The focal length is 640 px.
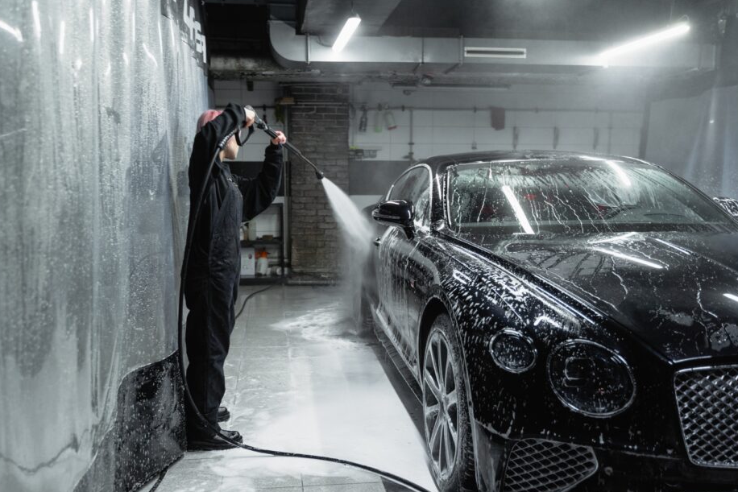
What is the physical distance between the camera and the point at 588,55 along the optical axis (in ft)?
24.6

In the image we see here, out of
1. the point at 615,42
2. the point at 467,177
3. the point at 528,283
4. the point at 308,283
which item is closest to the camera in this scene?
the point at 528,283

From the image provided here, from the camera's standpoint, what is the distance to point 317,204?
29.5 ft

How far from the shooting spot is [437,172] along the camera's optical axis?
11.7 ft

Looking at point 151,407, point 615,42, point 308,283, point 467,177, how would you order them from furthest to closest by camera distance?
point 308,283 > point 615,42 > point 467,177 > point 151,407

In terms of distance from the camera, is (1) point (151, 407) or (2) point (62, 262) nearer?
(2) point (62, 262)

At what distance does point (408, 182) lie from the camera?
14.4ft

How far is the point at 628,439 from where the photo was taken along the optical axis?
177cm

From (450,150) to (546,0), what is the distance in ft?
8.48

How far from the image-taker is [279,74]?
795 cm

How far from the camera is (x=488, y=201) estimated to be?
10.5 ft

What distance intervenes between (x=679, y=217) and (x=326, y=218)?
247 inches

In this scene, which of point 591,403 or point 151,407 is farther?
point 151,407

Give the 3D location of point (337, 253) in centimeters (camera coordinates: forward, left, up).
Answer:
(905, 44, -10)

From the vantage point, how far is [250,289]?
8250 millimetres

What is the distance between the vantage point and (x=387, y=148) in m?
9.38

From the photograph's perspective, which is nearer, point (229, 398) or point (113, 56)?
point (113, 56)

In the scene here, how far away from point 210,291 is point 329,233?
600 centimetres

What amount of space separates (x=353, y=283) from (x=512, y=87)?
17.5 ft

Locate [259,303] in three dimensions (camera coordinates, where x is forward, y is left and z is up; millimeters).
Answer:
(7226, 1229, -645)

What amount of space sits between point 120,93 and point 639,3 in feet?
22.9

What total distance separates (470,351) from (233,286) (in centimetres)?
144

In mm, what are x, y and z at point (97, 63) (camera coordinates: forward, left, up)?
(2095, 878, 592)
